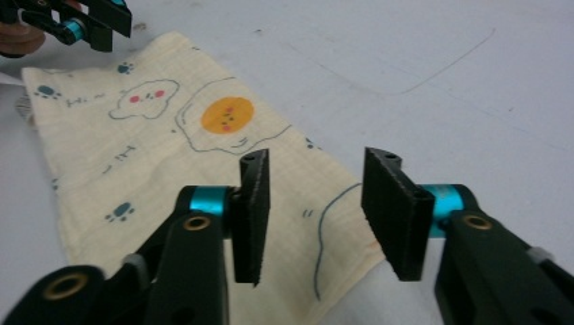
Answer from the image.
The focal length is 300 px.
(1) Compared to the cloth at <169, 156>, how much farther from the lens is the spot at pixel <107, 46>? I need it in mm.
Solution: about 53 millimeters
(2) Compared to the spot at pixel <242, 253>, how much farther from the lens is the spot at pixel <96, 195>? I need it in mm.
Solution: about 113 millimeters
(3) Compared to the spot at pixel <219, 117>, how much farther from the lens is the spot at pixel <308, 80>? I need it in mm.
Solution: about 31 millimeters
